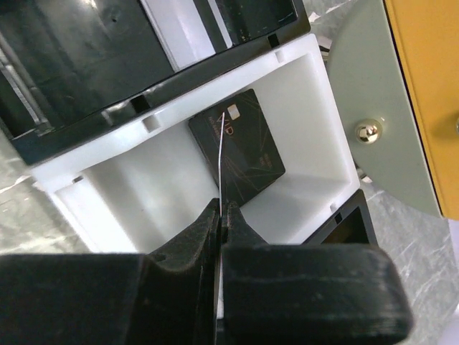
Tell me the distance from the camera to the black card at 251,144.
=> 245 mm
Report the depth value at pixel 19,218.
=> 170 mm
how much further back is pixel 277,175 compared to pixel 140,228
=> 56 mm
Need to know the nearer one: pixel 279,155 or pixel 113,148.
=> pixel 113,148
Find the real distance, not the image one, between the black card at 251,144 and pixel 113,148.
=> 138 mm
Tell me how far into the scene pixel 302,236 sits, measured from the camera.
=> 189 mm
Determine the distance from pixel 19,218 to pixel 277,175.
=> 197 mm
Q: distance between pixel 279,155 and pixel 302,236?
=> 92 mm
